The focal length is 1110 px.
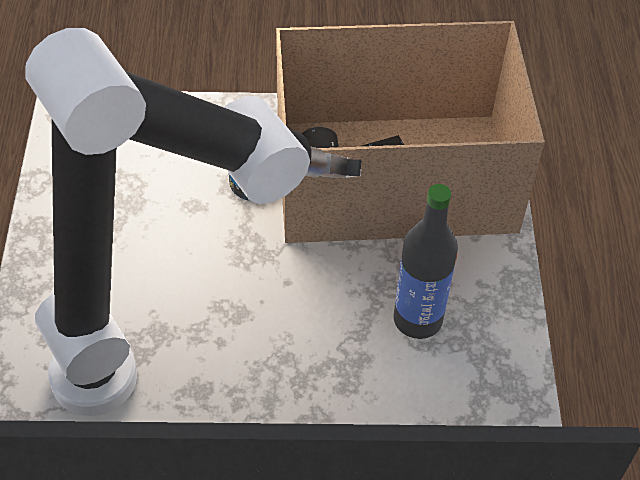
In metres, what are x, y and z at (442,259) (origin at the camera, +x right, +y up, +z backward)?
(0.168, -0.027, -1.516)

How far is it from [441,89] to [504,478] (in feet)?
2.539

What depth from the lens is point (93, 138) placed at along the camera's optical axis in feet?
3.866

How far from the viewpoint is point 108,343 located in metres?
1.472

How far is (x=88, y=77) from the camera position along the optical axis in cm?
114.3

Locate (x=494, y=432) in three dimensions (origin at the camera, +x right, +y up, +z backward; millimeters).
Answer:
(198, -218, -1255)

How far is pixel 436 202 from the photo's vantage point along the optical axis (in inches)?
56.82

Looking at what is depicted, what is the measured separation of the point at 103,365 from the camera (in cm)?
150.4

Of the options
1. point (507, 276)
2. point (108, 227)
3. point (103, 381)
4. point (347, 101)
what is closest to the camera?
point (108, 227)

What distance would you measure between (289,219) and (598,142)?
1.412m

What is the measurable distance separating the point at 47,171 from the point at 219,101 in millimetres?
324

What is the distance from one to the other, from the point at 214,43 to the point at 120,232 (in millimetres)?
1403

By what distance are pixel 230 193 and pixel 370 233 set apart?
24.6 cm

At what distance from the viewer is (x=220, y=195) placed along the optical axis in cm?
182.5

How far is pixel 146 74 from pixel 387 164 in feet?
4.967

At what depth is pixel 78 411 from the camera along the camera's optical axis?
1.567 m

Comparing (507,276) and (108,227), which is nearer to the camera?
(108,227)

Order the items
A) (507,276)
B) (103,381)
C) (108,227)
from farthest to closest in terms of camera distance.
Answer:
(507,276) → (103,381) → (108,227)

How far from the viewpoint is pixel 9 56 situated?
9.920 ft

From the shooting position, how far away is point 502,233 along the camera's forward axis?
5.870 feet

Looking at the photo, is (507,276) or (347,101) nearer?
(507,276)

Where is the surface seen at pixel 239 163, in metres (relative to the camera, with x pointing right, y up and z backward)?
(-0.099, 0.094, -1.355)

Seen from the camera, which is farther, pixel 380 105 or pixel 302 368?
pixel 380 105
